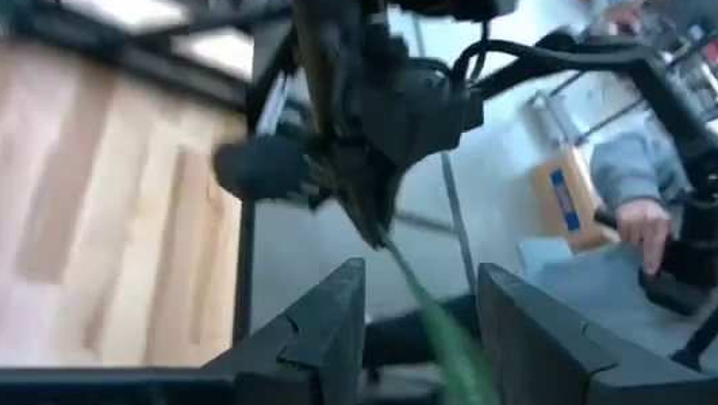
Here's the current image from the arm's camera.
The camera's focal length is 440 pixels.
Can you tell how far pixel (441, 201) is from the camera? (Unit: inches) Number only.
97.4
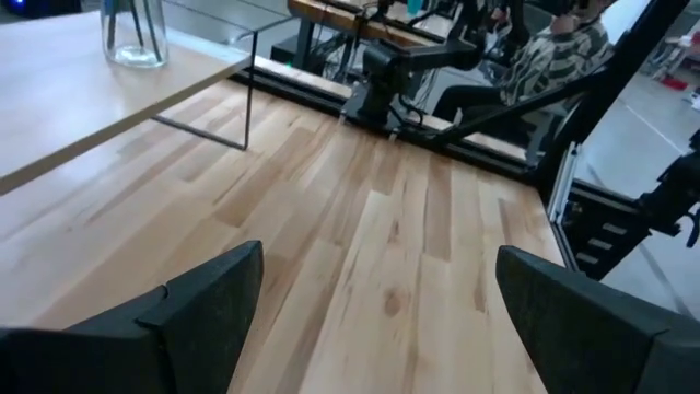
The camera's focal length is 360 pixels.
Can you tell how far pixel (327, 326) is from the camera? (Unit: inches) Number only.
14.0
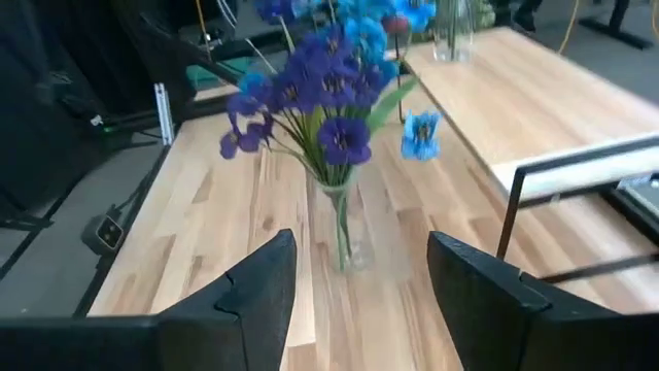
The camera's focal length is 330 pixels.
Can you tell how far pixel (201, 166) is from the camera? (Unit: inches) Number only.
27.3
